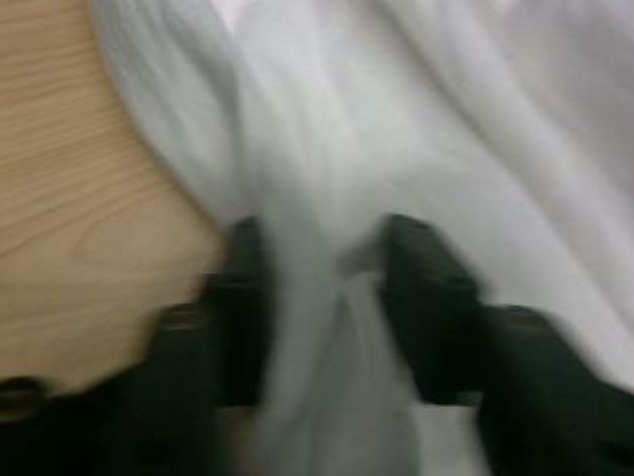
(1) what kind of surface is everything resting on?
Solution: it looks like a light wood-grain tabletop.
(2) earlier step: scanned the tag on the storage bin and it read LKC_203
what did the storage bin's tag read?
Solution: LKC_203
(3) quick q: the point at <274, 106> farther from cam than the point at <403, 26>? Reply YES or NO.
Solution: NO
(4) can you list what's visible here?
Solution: white fabric, black gripper fingers, a wooden surface
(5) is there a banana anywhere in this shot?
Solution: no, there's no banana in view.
